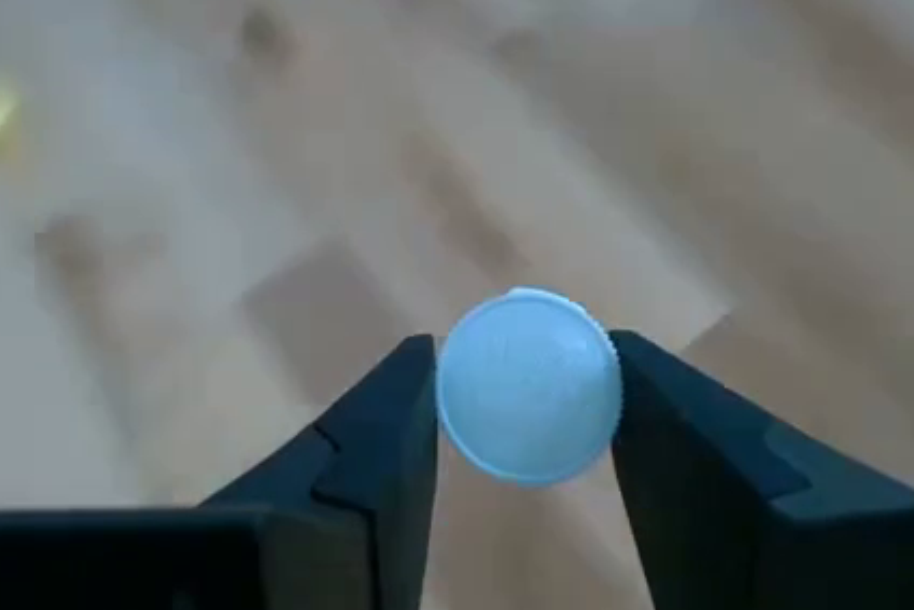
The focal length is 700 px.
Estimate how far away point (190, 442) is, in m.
0.205
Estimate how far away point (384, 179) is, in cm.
25.4
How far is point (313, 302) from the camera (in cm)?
22.9
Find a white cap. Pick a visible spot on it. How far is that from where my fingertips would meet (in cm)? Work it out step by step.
Where the fingertips would meet: pixel (531, 360), depth ≈ 10.9 cm
White cap: pixel (527, 384), depth ≈ 9.6 cm
Ahead = object depth - fingertip depth = 9.6 - 10.9 = -1.3 cm
Right of the fingertips ≈ -0.2 cm
Down from the fingertips ≈ 0.1 cm
Straight-line distance = √(ahead² + right² + down²) = √((-1.3)² + (-0.2)² + 0.1²) = 1.3 cm
